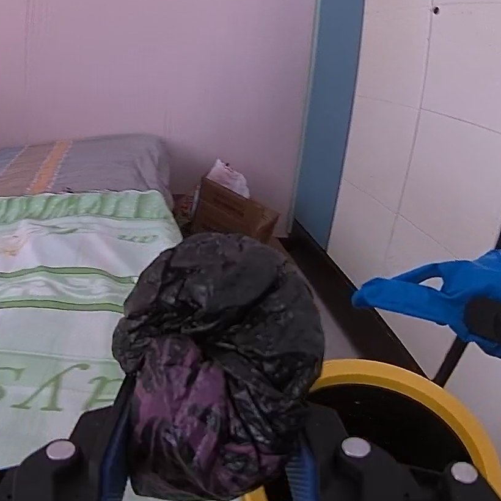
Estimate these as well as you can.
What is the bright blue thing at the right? It looks like a blue glove.
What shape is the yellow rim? Round
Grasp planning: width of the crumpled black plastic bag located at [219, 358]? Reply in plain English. Approximately 48 mm.
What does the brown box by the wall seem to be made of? Cardboard
